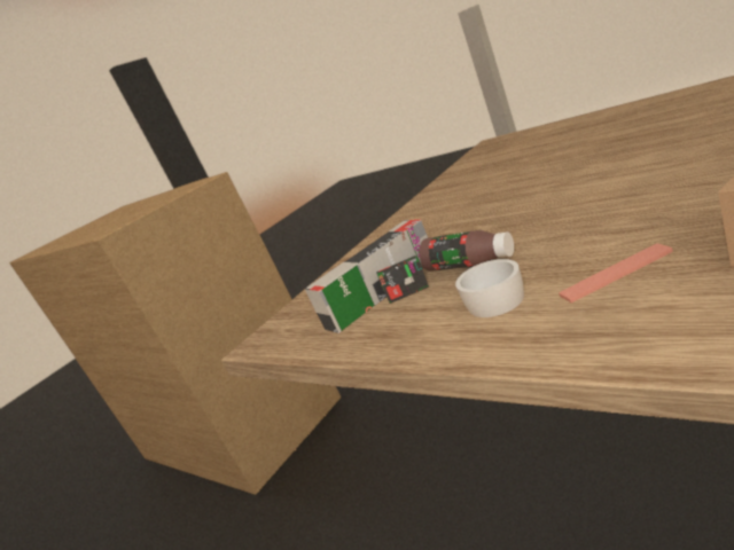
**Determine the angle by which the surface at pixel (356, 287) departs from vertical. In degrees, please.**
0

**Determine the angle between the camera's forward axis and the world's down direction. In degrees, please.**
70

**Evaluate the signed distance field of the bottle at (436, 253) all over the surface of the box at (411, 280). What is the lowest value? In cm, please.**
1.5

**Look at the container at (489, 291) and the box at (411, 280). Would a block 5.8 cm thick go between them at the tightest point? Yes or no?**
yes

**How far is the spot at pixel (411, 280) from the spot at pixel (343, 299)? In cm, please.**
9.0

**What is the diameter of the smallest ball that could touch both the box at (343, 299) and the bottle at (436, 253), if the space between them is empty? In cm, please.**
1.5

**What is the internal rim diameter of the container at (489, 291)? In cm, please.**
6.0

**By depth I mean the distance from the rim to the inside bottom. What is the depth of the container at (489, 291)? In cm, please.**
2.6

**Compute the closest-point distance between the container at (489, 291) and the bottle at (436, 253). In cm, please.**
4.8

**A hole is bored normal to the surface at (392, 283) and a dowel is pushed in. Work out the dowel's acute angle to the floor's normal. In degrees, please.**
90

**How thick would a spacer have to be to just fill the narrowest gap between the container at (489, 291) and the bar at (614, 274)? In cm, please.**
3.7

